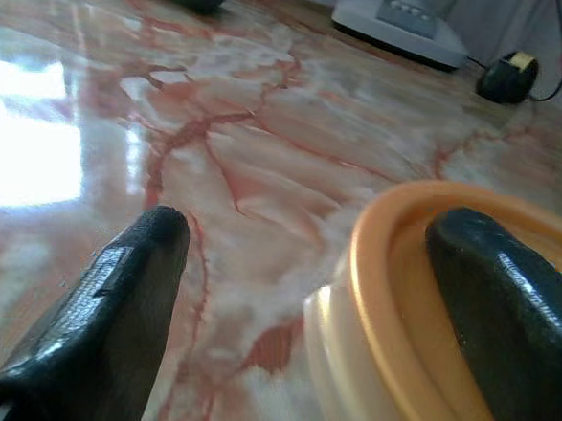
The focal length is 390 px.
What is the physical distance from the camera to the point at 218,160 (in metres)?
0.22

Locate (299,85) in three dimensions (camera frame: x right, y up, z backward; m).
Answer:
(0.017, 0.118, -0.366)

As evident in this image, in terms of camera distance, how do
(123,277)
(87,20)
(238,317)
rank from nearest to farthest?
(123,277) → (238,317) → (87,20)

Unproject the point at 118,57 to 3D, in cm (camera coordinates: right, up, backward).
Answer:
(-12.2, 11.5, -29.2)

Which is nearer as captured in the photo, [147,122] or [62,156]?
[62,156]

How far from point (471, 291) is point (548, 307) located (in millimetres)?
18

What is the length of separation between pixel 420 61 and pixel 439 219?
0.61m

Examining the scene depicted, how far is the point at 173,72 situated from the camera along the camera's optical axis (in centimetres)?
30.3

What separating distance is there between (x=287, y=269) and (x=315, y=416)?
0.06 m

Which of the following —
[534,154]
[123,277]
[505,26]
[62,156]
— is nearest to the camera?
[123,277]

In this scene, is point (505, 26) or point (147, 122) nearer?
point (147, 122)

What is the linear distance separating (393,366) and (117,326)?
0.05 m

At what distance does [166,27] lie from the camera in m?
0.38

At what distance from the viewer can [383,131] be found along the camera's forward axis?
0.34 metres

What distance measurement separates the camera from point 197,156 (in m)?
0.22

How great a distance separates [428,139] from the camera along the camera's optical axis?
1.177ft

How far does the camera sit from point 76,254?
0.14m

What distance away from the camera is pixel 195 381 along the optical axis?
12.2cm

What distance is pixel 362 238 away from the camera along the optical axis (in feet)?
0.34

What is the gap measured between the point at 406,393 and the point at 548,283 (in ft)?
0.11

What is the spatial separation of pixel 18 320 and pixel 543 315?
0.14 m

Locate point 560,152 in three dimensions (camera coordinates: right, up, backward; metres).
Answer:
(0.337, 0.070, -0.466)

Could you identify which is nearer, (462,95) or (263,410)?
(263,410)
